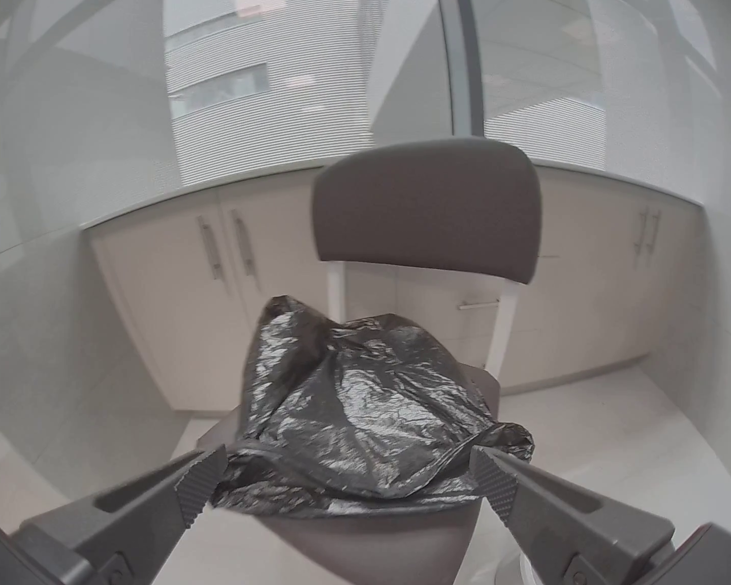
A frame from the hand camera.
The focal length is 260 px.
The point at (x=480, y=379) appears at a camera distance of 41.3 centimetres.
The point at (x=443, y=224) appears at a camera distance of 39.1 centimetres.
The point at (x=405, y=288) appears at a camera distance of 62.8 centimetres.
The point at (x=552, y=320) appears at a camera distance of 70.2 centimetres.
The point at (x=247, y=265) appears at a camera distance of 57.1 centimetres.
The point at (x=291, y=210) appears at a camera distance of 53.4 centimetres.
